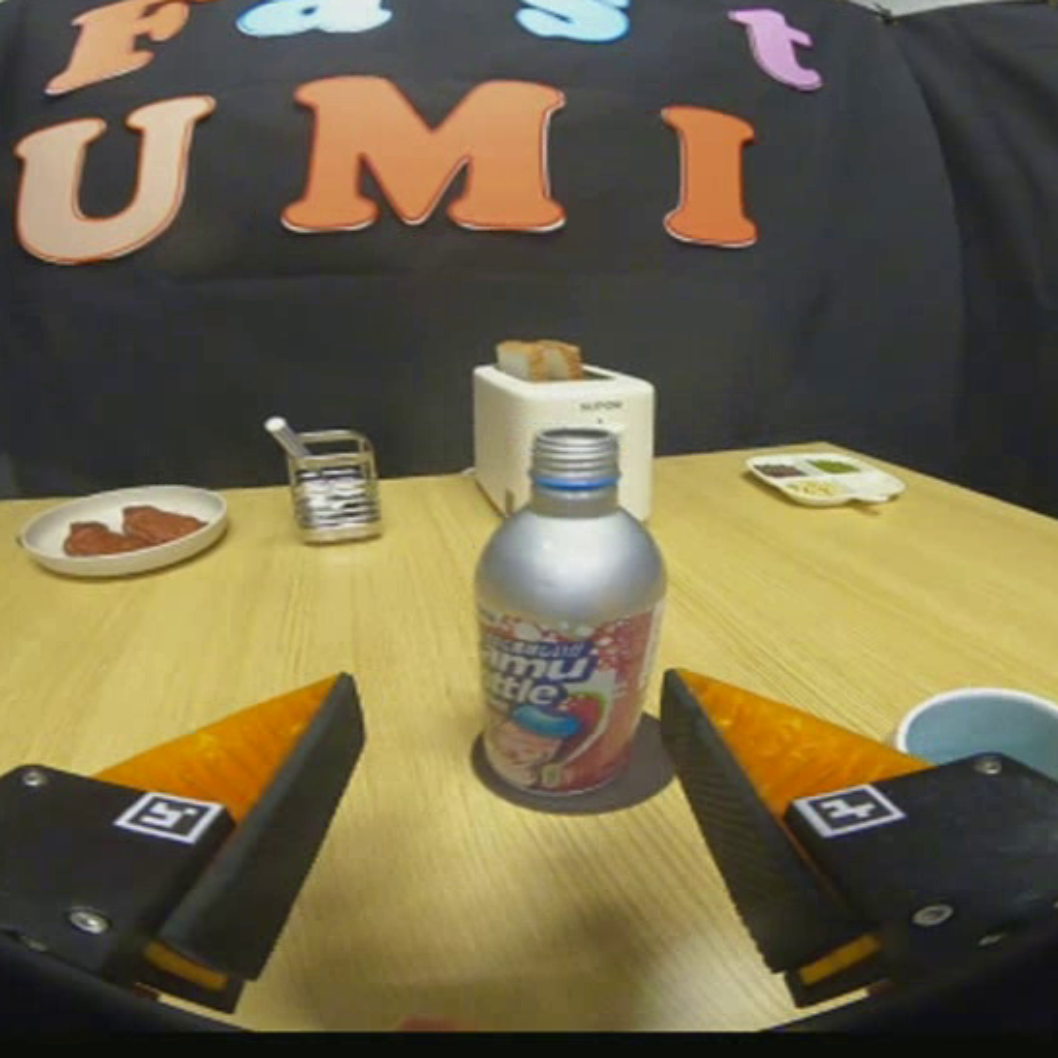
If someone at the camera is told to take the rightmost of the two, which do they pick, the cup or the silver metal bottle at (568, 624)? the cup
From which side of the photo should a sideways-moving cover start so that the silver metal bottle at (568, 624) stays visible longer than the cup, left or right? right
